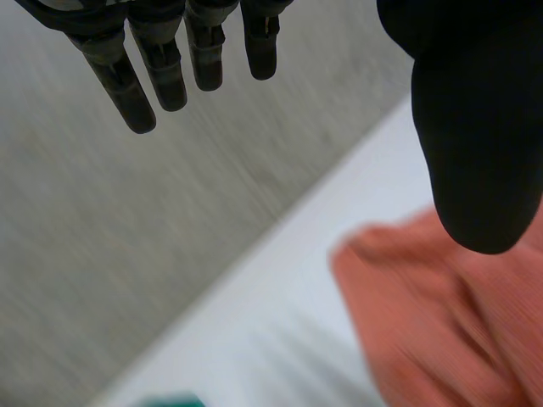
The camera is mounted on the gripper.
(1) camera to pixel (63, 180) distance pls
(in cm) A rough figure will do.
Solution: Around 54 cm
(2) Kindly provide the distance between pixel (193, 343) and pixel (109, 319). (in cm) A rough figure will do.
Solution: Around 20 cm
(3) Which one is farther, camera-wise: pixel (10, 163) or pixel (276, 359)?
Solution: Pixel (10, 163)
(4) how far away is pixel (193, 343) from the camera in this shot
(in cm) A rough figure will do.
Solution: Around 51 cm
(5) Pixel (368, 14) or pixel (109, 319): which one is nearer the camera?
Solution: Pixel (109, 319)
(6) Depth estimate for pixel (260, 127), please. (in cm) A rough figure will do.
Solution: Around 68 cm
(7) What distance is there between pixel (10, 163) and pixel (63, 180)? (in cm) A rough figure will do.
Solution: Around 7 cm
